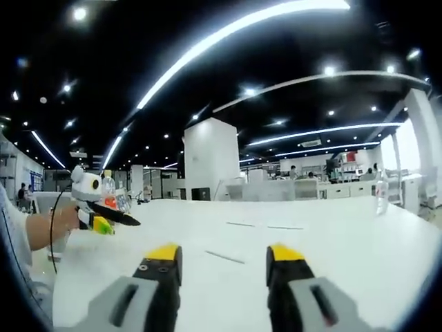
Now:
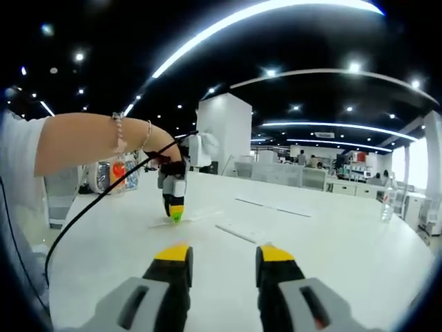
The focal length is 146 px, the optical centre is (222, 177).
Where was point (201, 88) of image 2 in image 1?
[184, 116]
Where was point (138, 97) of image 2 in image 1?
[125, 129]
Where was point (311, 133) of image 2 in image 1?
[298, 145]
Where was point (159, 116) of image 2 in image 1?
[147, 147]
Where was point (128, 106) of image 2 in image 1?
[117, 139]
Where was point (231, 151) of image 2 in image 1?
[221, 175]
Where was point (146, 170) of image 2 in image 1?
[139, 202]
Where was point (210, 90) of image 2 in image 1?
[193, 117]
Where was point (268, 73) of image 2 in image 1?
[248, 92]
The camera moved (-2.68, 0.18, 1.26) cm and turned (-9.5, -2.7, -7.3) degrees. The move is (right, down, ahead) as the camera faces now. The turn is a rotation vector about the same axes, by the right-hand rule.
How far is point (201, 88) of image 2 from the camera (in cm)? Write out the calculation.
In image 1: (184, 116)
Lens distortion: too large to triangulate
Estimated depth ≈ 317.5 cm
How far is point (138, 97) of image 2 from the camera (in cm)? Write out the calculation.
In image 1: (125, 129)
Lens distortion: too large to triangulate
Estimated depth ≈ 311.9 cm
